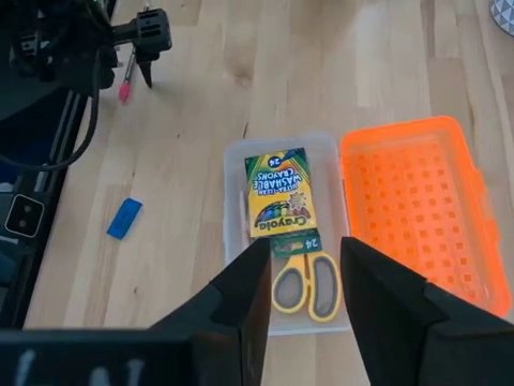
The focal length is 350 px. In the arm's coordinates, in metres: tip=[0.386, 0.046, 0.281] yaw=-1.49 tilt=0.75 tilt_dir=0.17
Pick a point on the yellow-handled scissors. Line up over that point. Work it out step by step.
Yellow-handled scissors: at (305, 281)
Where the gripper would land: (305, 309)
Offset right in the image ~ 0.001 m
Offset up in the image ~ 0.029 m
Image right, in the arm's axes = (cos(yaw), sin(yaw)) = (cos(-1.49), sin(-1.49)) = (0.081, -0.997)
Image up, in the arm's axes = (-sin(yaw), cos(yaw)) = (0.997, 0.081)
Move = offset right * image right + offset up * image up = 0.001 * (0.081, -0.997) + 0.029 * (0.997, 0.081) = (0.029, 0.001) m
Goal = tip + move = (0.386, 0.046) + (0.029, 0.001) = (0.415, 0.047) m
Distance to move = sqrt(0.029**2 + 0.001**2) = 0.029 m
Lined up already (within 0.02 m)? 0.029 >= 0.02, so no
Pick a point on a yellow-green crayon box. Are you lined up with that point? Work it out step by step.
Yellow-green crayon box: at (280, 193)
Where the gripper would land: (305, 309)
Offset right in the image ~ -0.024 m
Offset up in the image ~ 0.118 m
Image right, in the arm's axes = (cos(yaw), sin(yaw)) = (cos(-1.49), sin(-1.49)) = (0.081, -0.997)
Image up, in the arm's axes = (-sin(yaw), cos(yaw)) = (0.997, 0.081)
Move = offset right * image right + offset up * image up = -0.024 * (0.081, -0.997) + 0.118 * (0.997, 0.081) = (0.116, 0.033) m
Goal = tip + move = (0.386, 0.046) + (0.116, 0.033) = (0.502, 0.079) m
Distance to move = sqrt(0.116**2 + 0.033**2) = 0.121 m
Lined up (within 0.02 m)? 0.121 >= 0.02, so no
